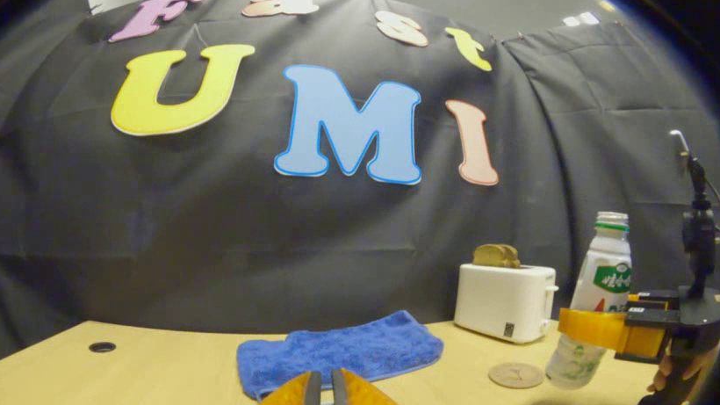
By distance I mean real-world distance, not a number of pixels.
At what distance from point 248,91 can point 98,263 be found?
1.910 feet

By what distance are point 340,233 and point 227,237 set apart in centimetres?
24.5

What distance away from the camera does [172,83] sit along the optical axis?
1.756 feet

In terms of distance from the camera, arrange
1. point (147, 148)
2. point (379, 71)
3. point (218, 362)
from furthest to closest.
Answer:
point (379, 71), point (147, 148), point (218, 362)

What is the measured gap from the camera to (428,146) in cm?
73.6

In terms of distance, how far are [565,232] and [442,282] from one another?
0.478 m

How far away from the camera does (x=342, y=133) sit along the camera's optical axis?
65.8cm

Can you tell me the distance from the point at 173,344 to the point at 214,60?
769 mm

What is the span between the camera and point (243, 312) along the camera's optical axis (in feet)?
1.746

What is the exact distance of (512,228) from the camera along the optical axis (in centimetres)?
80.0

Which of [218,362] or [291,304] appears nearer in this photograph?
[218,362]

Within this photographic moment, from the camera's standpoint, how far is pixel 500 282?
51.5cm

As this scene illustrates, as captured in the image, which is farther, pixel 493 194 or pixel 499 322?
pixel 493 194

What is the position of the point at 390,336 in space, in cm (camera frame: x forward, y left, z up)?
(46.8, -6.2, -27.5)

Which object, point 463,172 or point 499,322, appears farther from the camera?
point 463,172

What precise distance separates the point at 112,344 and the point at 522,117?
1.375 m

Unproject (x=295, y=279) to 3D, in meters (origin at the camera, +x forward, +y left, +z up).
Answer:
(0.579, 0.139, -0.187)

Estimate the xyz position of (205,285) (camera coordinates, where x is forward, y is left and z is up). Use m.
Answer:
(0.513, 0.329, -0.192)

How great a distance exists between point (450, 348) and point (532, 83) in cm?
114.1

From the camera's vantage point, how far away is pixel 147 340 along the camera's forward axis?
0.390m

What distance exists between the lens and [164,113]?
1.713 feet

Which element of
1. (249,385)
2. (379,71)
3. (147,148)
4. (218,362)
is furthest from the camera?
(379,71)

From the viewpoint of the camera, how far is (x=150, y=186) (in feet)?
1.630
